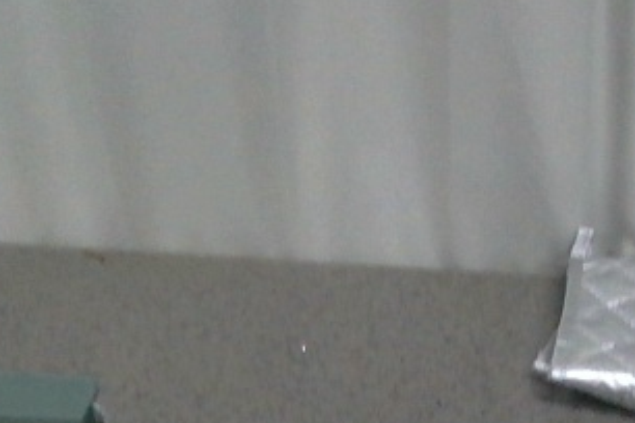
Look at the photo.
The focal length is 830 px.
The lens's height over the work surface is 13.8 in.
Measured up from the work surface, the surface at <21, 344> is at 0.0 in.
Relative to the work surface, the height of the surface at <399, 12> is 7.6 in.
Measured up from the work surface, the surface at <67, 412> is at 0.9 in.
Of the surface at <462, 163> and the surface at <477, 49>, the surface at <462, 163> is lower.
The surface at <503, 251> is 0.8 in above the work surface.
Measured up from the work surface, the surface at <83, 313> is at 0.0 in.
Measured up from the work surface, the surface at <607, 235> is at 1.4 in.
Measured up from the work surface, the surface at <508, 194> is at 2.7 in.
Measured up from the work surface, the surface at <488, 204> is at 2.3 in.
